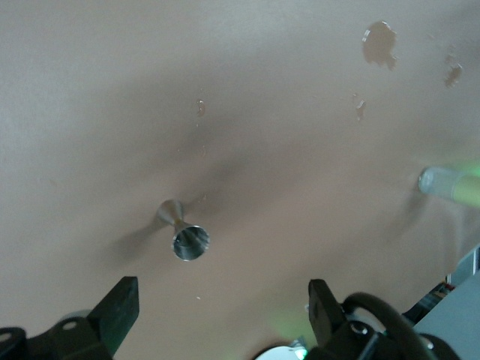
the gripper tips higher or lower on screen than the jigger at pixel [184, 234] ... Lower
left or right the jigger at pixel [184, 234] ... Left
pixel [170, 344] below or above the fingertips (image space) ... Below
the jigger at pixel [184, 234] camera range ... 14.4 inches
